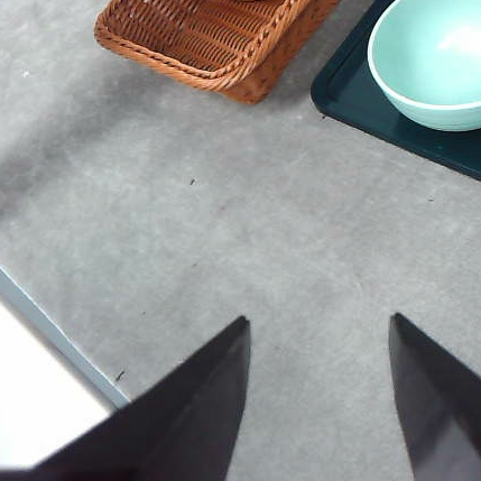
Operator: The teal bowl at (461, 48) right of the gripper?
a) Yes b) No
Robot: a
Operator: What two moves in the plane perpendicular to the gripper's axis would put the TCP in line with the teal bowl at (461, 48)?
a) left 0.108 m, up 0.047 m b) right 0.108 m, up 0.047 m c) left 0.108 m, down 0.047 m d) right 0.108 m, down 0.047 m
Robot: b
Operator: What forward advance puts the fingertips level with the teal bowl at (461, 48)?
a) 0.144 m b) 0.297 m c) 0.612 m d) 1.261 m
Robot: b
